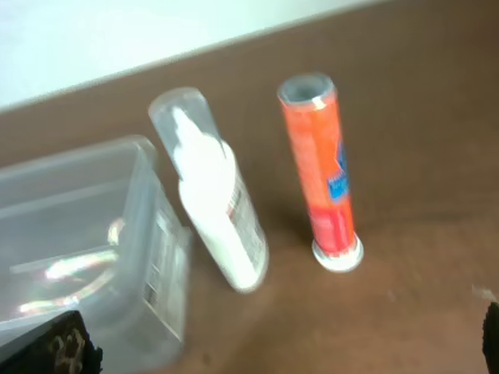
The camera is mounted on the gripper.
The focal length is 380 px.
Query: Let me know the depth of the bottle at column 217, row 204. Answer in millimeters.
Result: 224 mm.
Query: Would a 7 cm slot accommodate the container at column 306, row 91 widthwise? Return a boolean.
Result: True
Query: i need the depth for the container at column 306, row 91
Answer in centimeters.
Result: 19 cm.
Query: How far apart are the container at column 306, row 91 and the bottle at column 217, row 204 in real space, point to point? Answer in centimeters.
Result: 8 cm.
